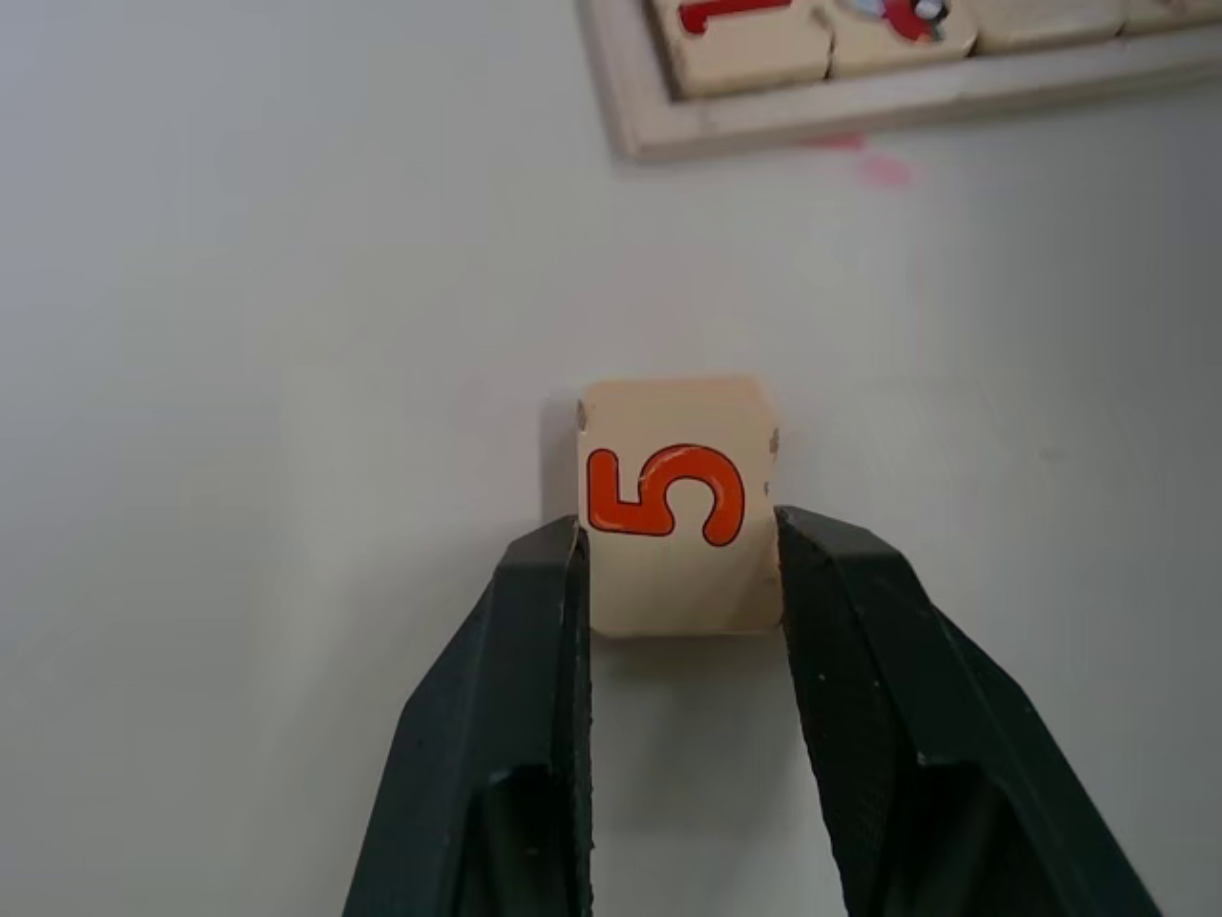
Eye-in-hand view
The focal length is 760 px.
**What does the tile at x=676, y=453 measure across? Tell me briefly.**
About 2.5 cm.

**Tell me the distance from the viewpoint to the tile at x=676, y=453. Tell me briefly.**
Roughly 10.0 cm.

